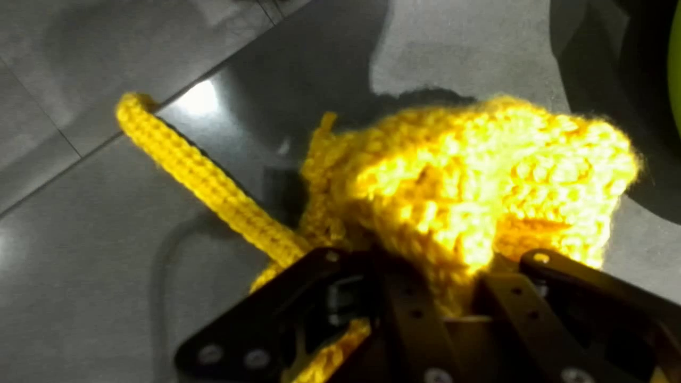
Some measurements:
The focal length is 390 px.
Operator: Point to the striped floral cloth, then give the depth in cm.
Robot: No striped floral cloth visible
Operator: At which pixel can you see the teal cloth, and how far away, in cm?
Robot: Not in frame
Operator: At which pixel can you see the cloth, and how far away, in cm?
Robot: (478, 175), 11.7 centimetres
